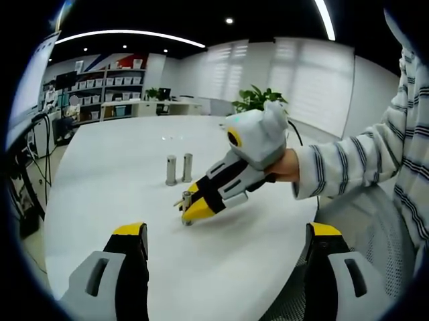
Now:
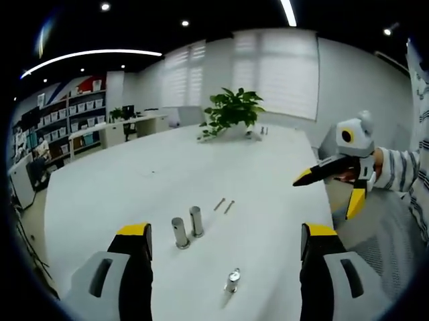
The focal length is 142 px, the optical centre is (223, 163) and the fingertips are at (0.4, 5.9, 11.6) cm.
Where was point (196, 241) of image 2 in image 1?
[182, 184]
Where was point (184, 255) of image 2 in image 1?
[169, 191]
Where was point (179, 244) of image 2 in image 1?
[168, 181]
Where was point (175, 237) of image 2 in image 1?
[166, 175]
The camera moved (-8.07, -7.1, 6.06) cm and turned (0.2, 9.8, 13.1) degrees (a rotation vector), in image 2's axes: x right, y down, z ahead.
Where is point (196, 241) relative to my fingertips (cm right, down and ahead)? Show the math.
Match in image 1: (182, 184)
Lens distortion: too large to triangulate
Depth by eye ≈ 23.3 cm
Right of the camera ≈ -5.1 cm
Down from the camera ≈ 14.6 cm
From the fingertips = (right, down, depth) - fingertips = (-5.1, 14.6, 23.3) - (0.4, 5.9, 11.6) = (-5.5, 8.7, 11.7) cm
Between the fingers? no
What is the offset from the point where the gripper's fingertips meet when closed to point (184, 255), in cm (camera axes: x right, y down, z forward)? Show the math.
Match in image 1: (169, 191)
Lens distortion: too large to triangulate
Depth by eye ≈ 20.1 cm
Right of the camera ≈ -6.9 cm
Down from the camera ≈ 16.0 cm
From the fingertips = (right, down, depth) - fingertips = (-6.9, 16.0, 20.1) - (0.4, 5.9, 11.6) = (-7.3, 10.1, 8.5) cm
Between the fingers? no
